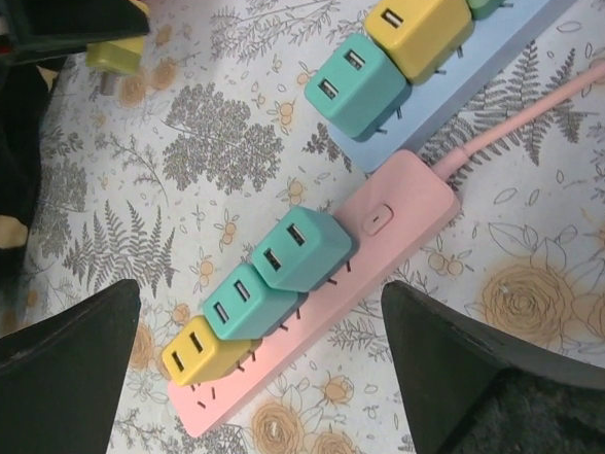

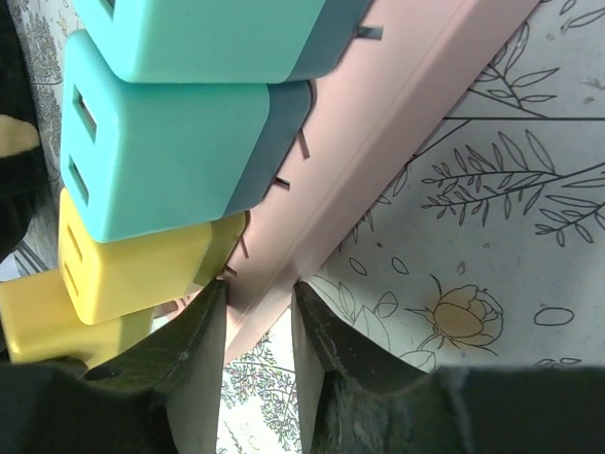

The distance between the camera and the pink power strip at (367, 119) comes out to 9.2 centimetres.
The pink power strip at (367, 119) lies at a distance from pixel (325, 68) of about 1.3 centimetres.
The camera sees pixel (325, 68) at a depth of 8.9 centimetres.
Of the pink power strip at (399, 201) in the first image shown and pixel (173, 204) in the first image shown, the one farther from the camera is pixel (173, 204) in the first image shown.
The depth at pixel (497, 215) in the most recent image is 10.6 centimetres.
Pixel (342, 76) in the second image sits 9.2 centimetres from the camera.
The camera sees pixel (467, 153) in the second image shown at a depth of 10.8 centimetres.
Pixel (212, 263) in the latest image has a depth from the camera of 13.3 centimetres.
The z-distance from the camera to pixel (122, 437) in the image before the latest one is 35.9 centimetres.
